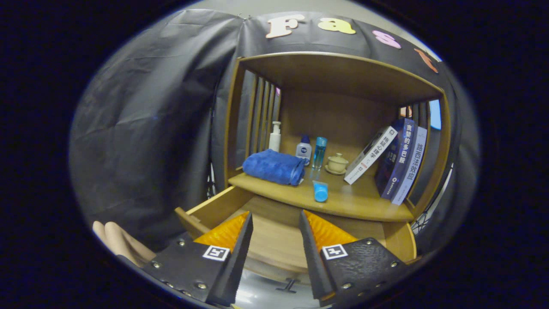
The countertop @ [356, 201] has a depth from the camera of 13 inches.
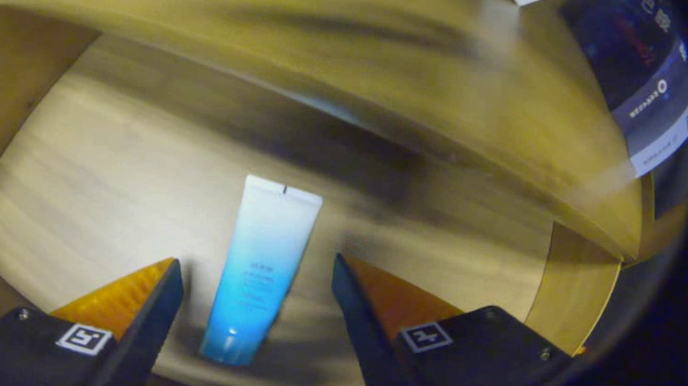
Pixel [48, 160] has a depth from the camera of 6 inches.
